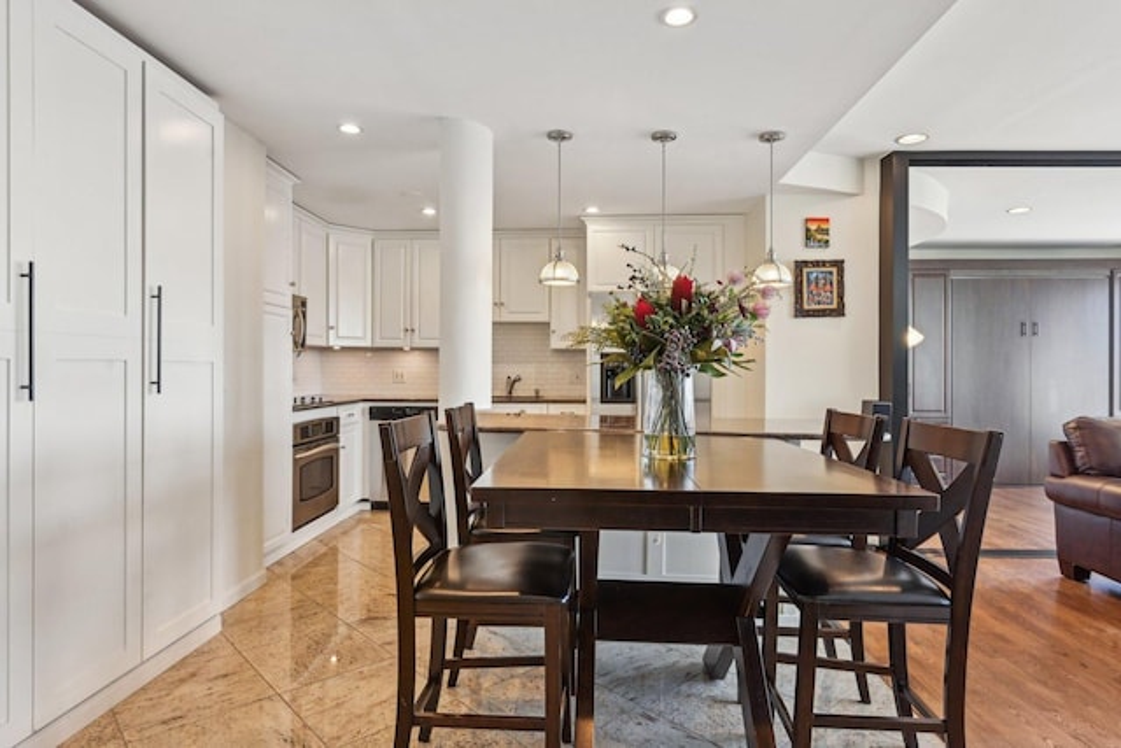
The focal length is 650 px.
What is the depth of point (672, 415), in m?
1.93
